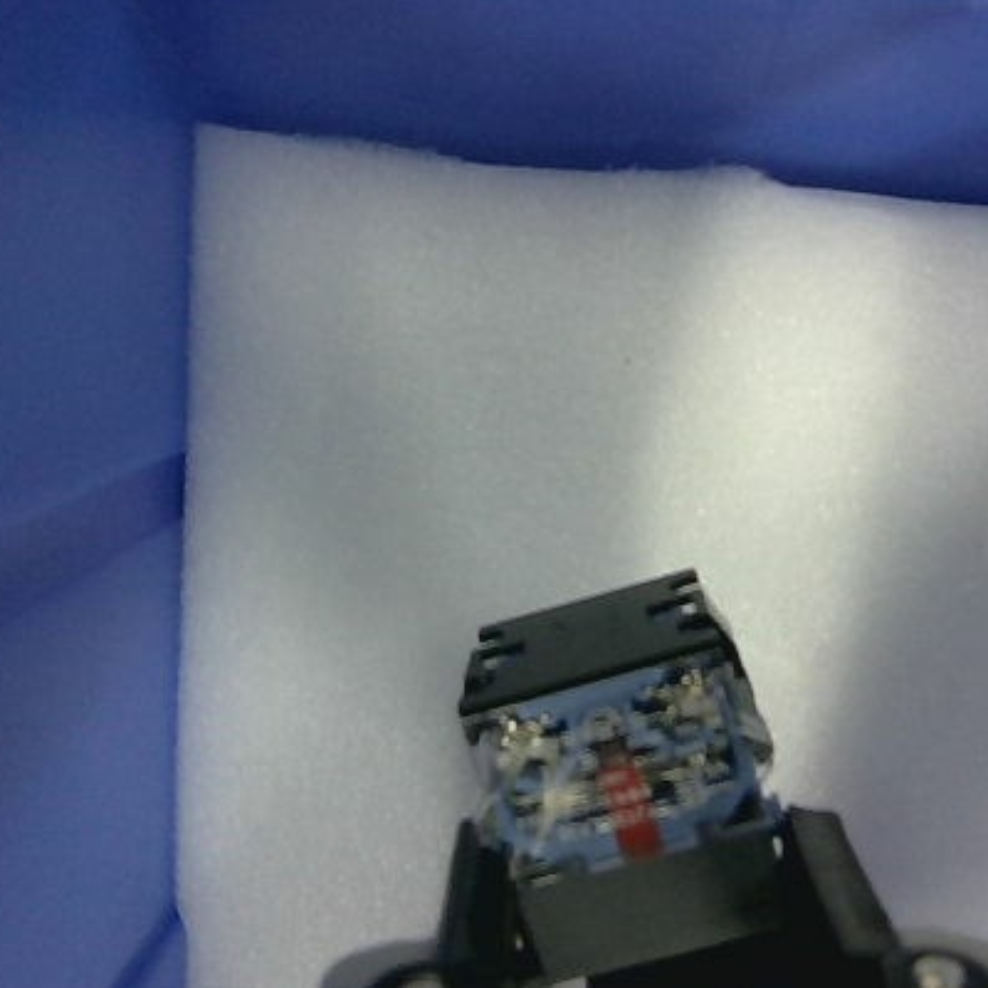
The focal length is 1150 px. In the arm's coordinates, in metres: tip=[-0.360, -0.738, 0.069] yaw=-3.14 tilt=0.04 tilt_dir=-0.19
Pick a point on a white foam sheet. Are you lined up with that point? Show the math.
White foam sheet: at (937, 443)
Going straight down, the gripper lands at: (645, 882)
Offset right in the picture ≈ 0.048 m
Offset up in the picture ≈ 0.058 m
Picture right, in the arm's axes = (cos(yaw), sin(yaw)) = (cos(-3.14), sin(-3.14)) = (-1.000, -0.002)
Picture up, in the arm's axes = (-sin(yaw), cos(yaw)) = (0.002, -1.000)
Move = offset right × picture right + offset up × picture up = 0.048 × (-1.000, -0.002) + 0.058 × (0.002, -1.000) = (-0.048, -0.058) m
Goal = tip + move = (-0.360, -0.738) + (-0.048, -0.058) = (-0.408, -0.796) m
Length of the move = √((-0.048)² + (-0.058)²) = 0.075 m
Lined up (within 0.02 m)? 0.075 ≥ 0.02, so no
